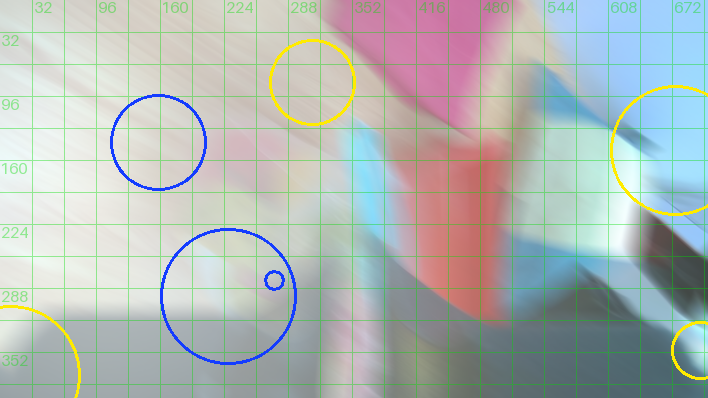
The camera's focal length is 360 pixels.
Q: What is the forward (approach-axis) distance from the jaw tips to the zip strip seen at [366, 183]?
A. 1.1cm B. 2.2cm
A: B
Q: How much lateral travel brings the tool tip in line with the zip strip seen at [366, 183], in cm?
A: 0.4cm to the right
